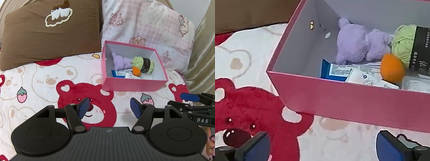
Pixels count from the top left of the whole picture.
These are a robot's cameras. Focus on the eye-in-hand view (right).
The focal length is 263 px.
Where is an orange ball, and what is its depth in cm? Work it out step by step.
Position in the image: (391, 67)
Opposite edges: (380, 64), (405, 74)
Size in pixels = √((405 − 380)² + (74 − 64)²) = 27 px
Actual size ≈ 4.4 cm
Distance from the camera = focal length × actual size / size in pixels = 263 × 4.4 / 27 = 42.9 cm
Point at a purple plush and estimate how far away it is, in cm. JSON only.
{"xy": [360, 44], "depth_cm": 46.2}
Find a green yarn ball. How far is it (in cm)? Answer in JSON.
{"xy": [427, 50], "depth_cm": 39.4}
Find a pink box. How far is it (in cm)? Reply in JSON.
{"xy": [368, 104], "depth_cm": 35.6}
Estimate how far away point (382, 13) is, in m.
0.47
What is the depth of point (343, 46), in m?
0.47
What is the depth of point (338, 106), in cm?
38.7
